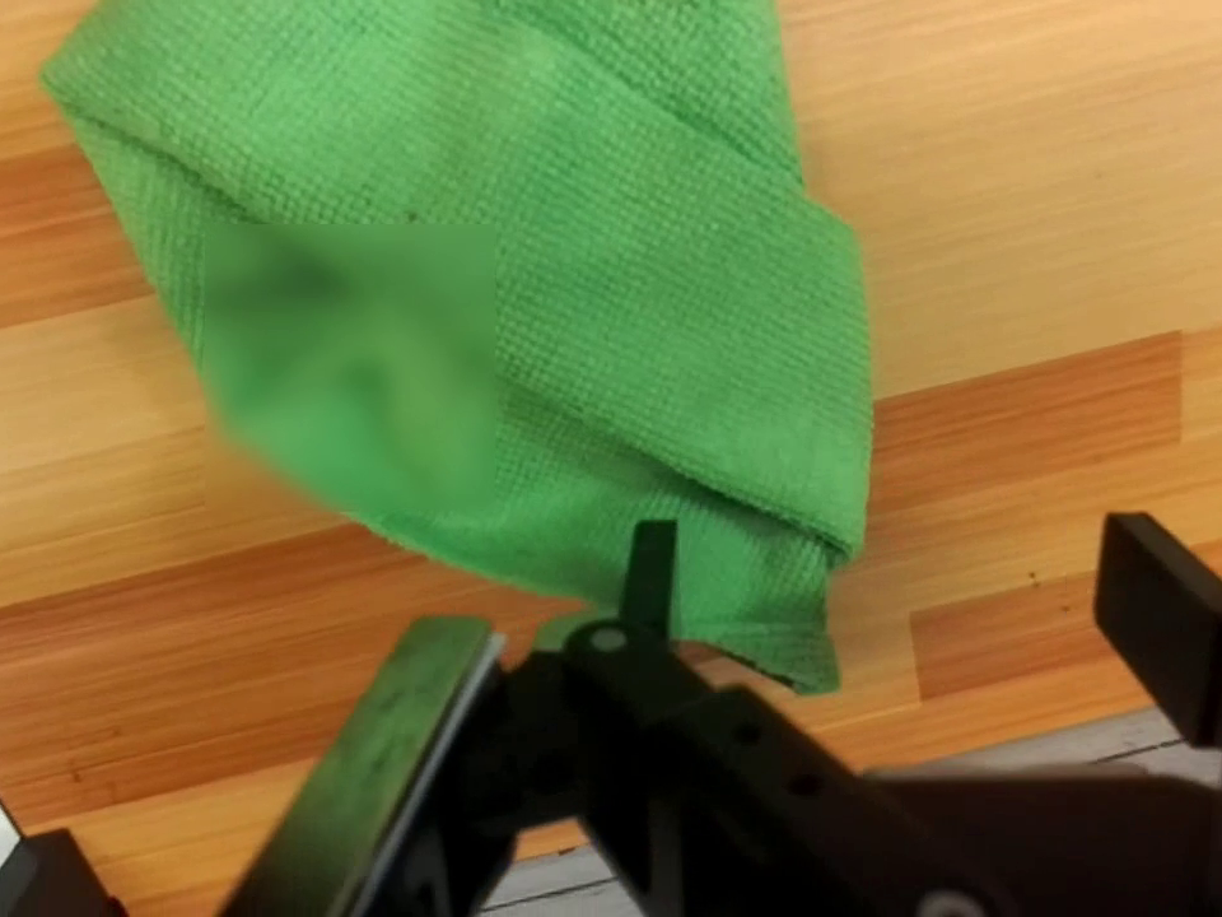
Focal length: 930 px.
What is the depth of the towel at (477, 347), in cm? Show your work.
Real size ~ 13.3 cm
Edges: (186, 347), (868, 347)
Size in pixels = 868 - 186 = 682 px
Distance from the camera = focal length * real size / size in pixels = 930 * 13.3 / 682 = 18.1 cm
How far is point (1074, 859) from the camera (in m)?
0.089
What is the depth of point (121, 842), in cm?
24.1
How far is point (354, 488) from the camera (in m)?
0.189
